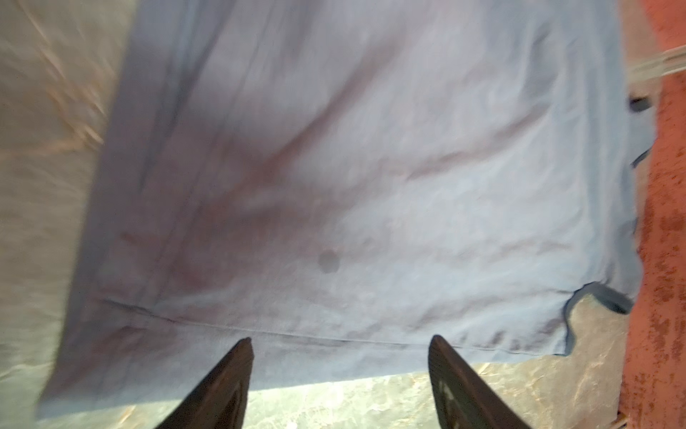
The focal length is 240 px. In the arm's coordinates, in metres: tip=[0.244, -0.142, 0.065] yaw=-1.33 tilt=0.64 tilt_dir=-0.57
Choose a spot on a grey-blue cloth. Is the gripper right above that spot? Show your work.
Grey-blue cloth: pixel (377, 188)
Going straight down, the gripper lands at: (289, 297)
Error right in the picture ≈ 0.062 m
Error up in the picture ≈ 0.064 m
Picture right, in the arm's axes = (cos(yaw), sin(yaw)) = (cos(-1.33), sin(-1.33)) = (0.238, -0.971)
Picture up, in the arm's axes = (-sin(yaw), cos(yaw)) = (0.971, 0.238)
Move = error right * picture right + error up * picture up = 0.062 * (0.238, -0.971) + 0.064 * (0.971, 0.238) = (0.077, -0.045) m
Target = tip + move = (0.244, -0.142) + (0.077, -0.045) = (0.321, -0.187) m
Distance to move = sqrt(0.077^2 + (-0.045)^2) = 0.089 m
Lined up (within 0.02 m)? 0.089 >= 0.02, so no
